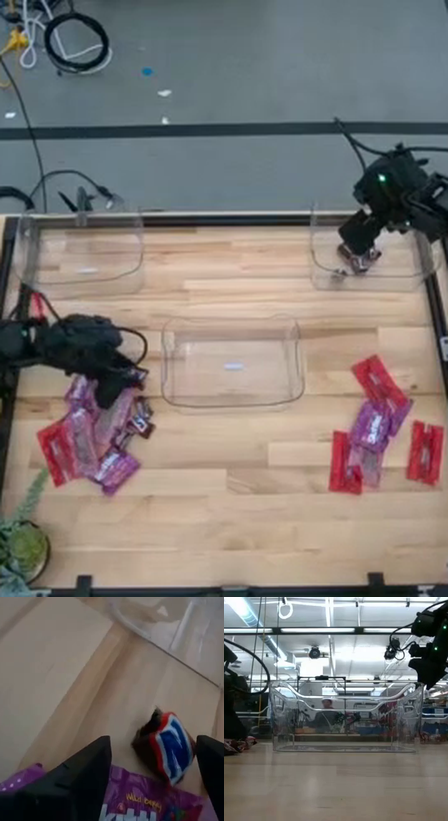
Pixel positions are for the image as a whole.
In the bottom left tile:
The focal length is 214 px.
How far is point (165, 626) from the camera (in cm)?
16.1
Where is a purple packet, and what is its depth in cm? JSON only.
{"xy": [143, 802], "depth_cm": 10.2}
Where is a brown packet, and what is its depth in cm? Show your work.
Pixel: (166, 750)
Opposite edges: (143, 726), (188, 765)
Size in the image = sqrt((188 - 143)**2 + (765 - 726)**2) = 60 px
Physical size ~ 3.1 cm
Depth = focal length * physical size / size in the image = 214 * 3.1 / 60 = 11.1 cm
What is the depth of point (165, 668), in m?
0.146
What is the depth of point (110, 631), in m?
0.138
